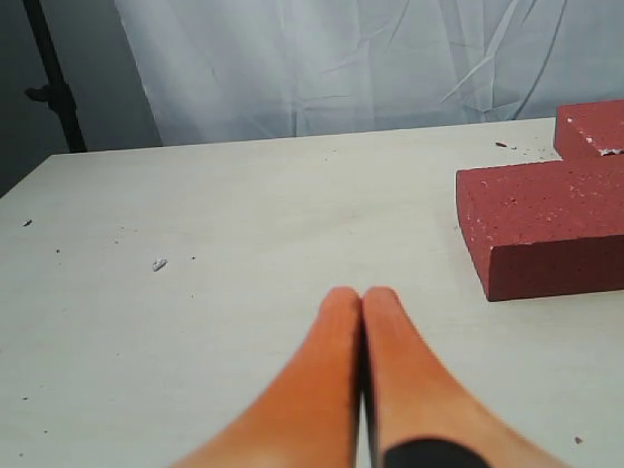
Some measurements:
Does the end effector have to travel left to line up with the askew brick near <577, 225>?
No
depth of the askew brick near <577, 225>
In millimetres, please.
390 mm
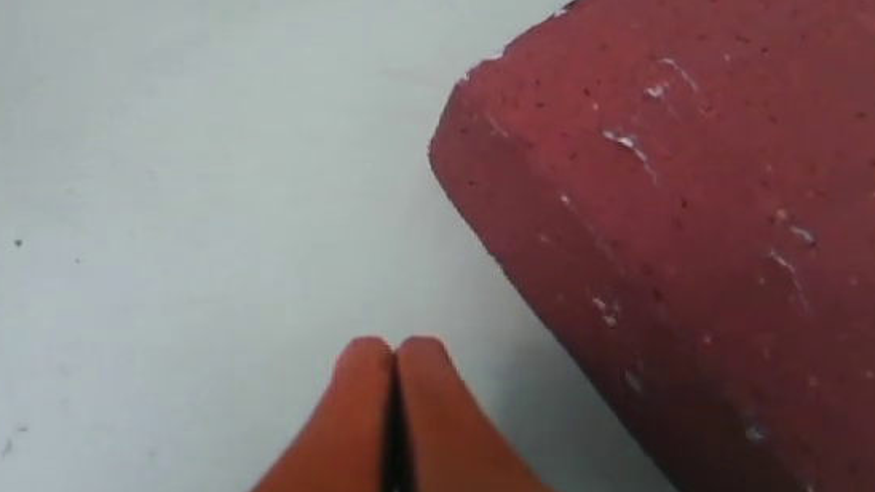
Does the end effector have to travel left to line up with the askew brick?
No
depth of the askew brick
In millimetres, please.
150 mm
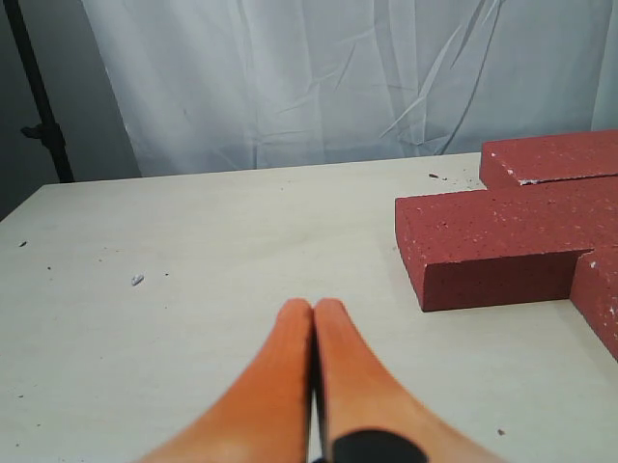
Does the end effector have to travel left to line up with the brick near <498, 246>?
No
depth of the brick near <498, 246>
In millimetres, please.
387 mm
